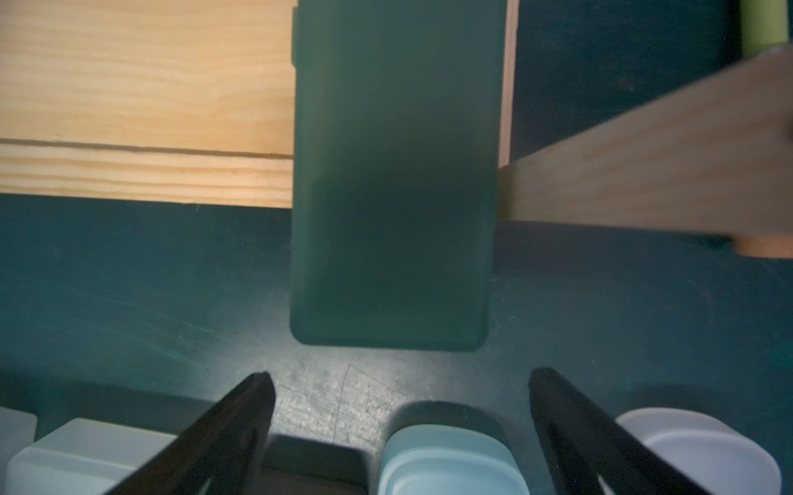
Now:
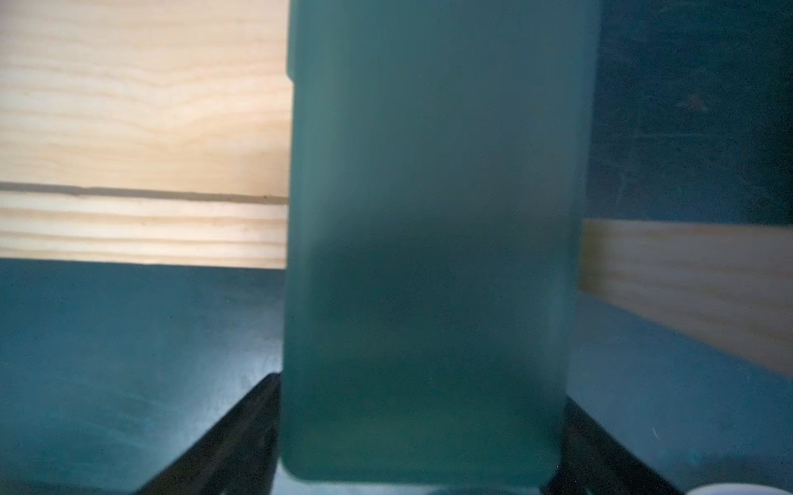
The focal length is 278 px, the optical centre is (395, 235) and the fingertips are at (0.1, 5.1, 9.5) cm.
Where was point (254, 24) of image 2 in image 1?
[265, 26]
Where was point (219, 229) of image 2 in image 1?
[238, 177]
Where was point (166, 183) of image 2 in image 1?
[199, 145]
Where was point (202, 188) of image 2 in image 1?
[224, 147]
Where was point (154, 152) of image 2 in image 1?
[190, 122]
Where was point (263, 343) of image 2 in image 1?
[272, 277]
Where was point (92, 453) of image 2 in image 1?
[139, 362]
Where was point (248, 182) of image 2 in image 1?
[258, 143]
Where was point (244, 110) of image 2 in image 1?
[257, 90]
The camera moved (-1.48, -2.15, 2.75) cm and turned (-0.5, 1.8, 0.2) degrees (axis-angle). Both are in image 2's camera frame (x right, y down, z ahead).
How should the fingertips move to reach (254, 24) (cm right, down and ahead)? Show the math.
In image 1: (265, 26)
Lens distortion: small
Without the rotation = (265, 26) rotated by (0.5, -1.8, -0.2) degrees = (253, 19)
Shift in y = 19 - 24 = -5 px, too small to triangulate
Depth ≈ 8.7 cm
Right of the camera ≈ -4.4 cm
Down from the camera ≈ -6.2 cm
From the fingertips = (right, down, depth) - fingertips = (-4.4, -6.2, 8.7) - (0.1, 5.1, 9.5) = (-4.5, -11.3, -0.8) cm
Between the fingers? no
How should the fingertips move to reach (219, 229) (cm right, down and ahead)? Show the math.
In image 1: (238, 177)
Lens distortion: small
Without the rotation = (238, 177) rotated by (0.5, -1.8, -0.2) degrees = (226, 174)
Shift in y = 174 - 229 = -55 px
Pixels from centre = 174 - 235 = -61 px
Depth = (focal length · move down - pixels from centre · move ahead) / shift = (278 · (-2.15) - (-61) · 2.75) / (-55) = (-597.7 - (-167.75)) / (-55) = -429.95 / (-55) = 7.8 cm
Right of the camera = (x - centre x) · depth / focal length = (219 - 395) · 7.8 / 278 = -4.9 cm
Down from the camera = (y - centre y) · depth / focal length = (229 - 235) · 7.8 / 278 = -0.2 cm
From the fingertips = (right, down, depth) - fingertips = (-4.9, -0.2, 7.8) - (0.1, 5.1, 9.5) = (-5.0, -5.3, -1.7) cm
Between the fingers? no
